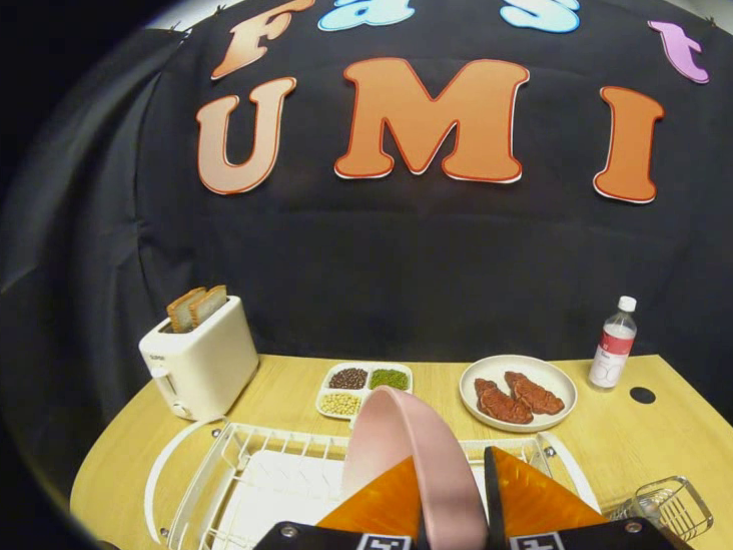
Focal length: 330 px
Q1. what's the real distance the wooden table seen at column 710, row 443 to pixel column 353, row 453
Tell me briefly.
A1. roughly 0.535 m

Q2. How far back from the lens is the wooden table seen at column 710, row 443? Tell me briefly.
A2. Approximately 0.214 m.

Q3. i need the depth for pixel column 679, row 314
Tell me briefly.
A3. Around 0.489 m.

